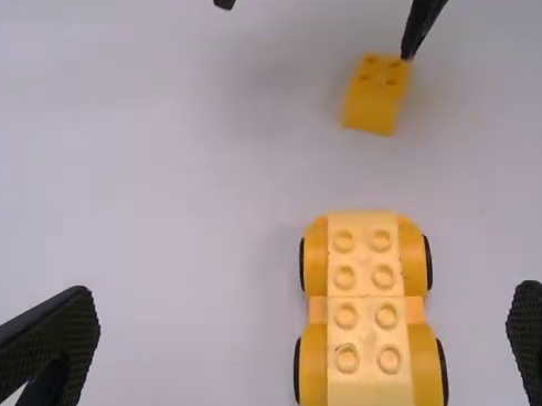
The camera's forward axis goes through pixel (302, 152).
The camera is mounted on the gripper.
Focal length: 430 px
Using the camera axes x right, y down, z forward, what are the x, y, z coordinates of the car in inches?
(1.1, 2.7, 6.8)
